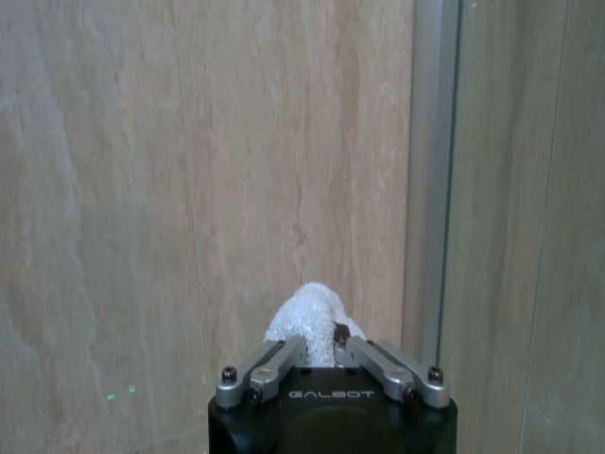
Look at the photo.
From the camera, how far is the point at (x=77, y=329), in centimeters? ~29.5 cm.
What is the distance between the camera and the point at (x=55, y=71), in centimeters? ~25.8 cm.
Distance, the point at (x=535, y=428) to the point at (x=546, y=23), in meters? ~0.501 m.
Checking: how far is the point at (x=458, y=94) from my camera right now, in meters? ~0.344 m.
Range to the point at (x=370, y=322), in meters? ~0.405 m.
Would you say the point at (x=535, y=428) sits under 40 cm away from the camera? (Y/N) N.
